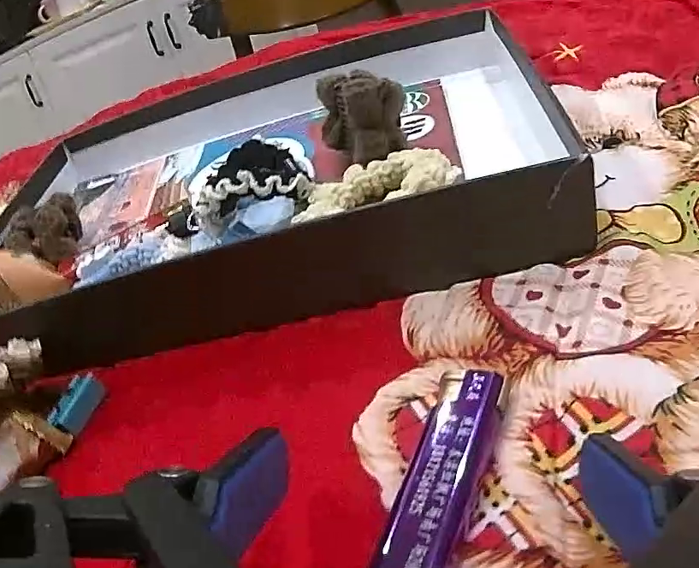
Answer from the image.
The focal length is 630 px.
What's the range from the camera to the purple tube at (x=436, y=480)? Use a full sentence.
Answer:
The range from the camera to the purple tube at (x=436, y=480) is 16.0cm.
How far into the scene is the spot at (x=423, y=432), counting from the camera? Use a full sentence.
Answer:
Seen from the camera, the spot at (x=423, y=432) lies at a depth of 17.5cm.
distance from camera to the spot at (x=473, y=230)? Use a full sentence.
Answer:
In camera coordinates, the spot at (x=473, y=230) has a depth of 21.6cm.
From the camera's point of view, is the spot at (x=494, y=506) or the spot at (x=211, y=493) farther away? Use a full sentence.
Answer:
Of the spot at (x=211, y=493) and the spot at (x=494, y=506), the camera is farther from the spot at (x=494, y=506).
Any idea how far the purple tube at (x=436, y=480) is from the spot at (x=145, y=24)? Use a full sentence.
Answer:
The spot at (x=145, y=24) lies at a distance from the purple tube at (x=436, y=480) of about 194.5cm.
Would the spot at (x=577, y=257) be more than 41cm from the camera in this shot?
Answer:
no
